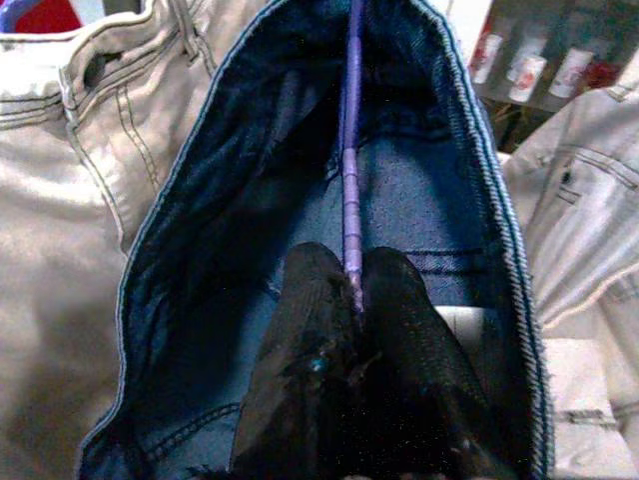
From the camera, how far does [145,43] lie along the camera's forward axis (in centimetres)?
22.0

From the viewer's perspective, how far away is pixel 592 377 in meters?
0.302

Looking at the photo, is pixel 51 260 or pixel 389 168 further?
pixel 51 260

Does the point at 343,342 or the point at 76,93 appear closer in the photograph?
the point at 343,342

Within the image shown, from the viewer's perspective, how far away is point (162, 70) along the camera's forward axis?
0.794ft

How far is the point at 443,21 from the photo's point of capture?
0.074 metres

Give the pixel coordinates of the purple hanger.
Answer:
(349, 190)

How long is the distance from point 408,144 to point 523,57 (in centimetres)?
75.4

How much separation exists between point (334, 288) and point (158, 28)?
21.1 centimetres

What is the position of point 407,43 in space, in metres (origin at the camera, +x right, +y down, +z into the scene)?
(0.020, -0.043, 0.092)

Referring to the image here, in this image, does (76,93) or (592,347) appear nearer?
(76,93)

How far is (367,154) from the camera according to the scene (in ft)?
0.433

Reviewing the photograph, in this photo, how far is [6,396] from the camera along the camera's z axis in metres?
0.203

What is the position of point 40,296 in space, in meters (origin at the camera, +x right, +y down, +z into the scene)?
(-0.148, 0.033, 0.212)

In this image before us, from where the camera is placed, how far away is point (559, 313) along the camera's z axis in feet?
0.880

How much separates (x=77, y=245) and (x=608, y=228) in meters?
0.314

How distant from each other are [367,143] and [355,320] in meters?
0.073

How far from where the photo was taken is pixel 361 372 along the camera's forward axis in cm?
6.6
